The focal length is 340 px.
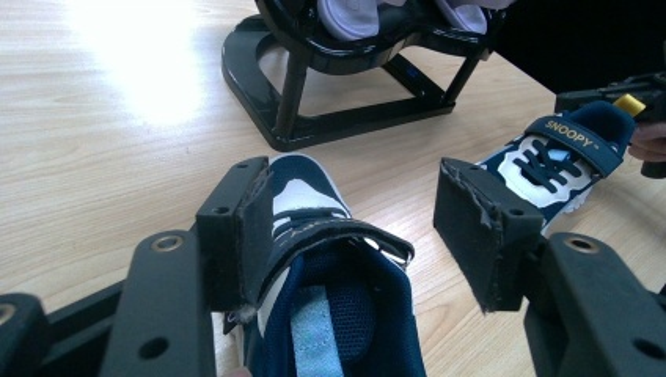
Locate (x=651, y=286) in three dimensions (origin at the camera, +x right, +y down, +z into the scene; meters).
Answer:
(0.315, 0.097, 0.335)

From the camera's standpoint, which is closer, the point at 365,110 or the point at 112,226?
the point at 112,226

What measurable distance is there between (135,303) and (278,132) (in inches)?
10.18

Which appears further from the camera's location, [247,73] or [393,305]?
[247,73]

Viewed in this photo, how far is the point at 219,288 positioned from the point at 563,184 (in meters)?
0.311

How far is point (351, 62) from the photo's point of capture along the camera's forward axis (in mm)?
257

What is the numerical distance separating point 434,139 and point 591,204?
203 mm

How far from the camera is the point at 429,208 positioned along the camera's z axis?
1.043 feet

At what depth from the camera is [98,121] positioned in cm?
27.8

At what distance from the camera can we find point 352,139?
0.355m

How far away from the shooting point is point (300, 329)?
15.8cm

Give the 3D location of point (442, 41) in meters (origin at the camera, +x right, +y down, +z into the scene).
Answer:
(0.106, -0.142, 0.327)

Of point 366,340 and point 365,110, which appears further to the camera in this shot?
point 365,110

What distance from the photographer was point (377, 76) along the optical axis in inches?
18.12

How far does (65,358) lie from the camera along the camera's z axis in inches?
2.35

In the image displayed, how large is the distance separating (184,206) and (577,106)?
39.2 centimetres

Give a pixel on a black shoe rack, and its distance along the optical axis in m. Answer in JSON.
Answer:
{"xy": [314, 118], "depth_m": 0.340}

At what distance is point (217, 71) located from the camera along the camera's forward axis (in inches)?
14.53
